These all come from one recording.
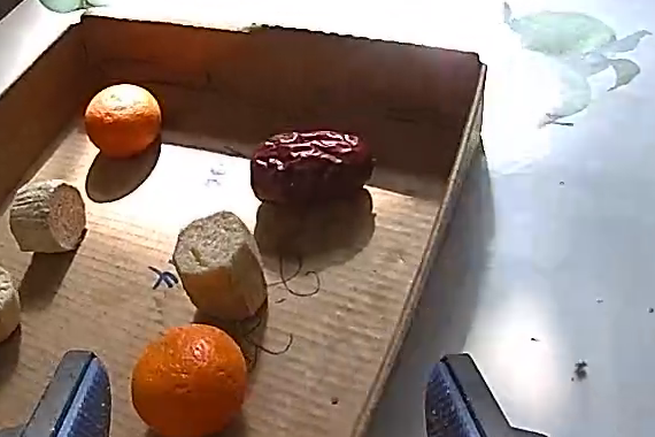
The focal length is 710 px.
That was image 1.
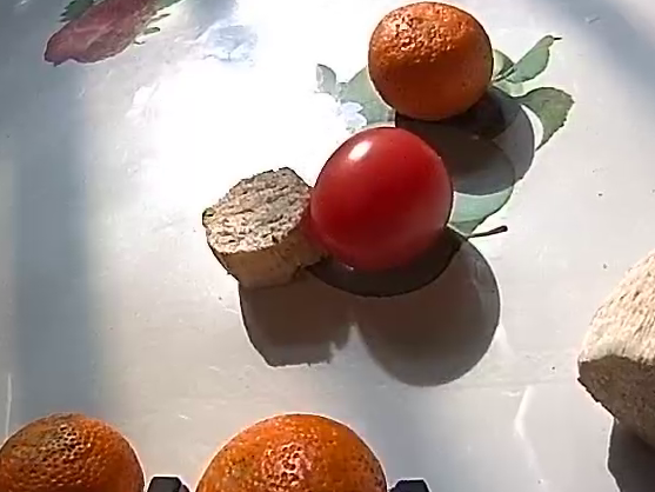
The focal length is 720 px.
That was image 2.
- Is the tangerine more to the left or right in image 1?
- Left.
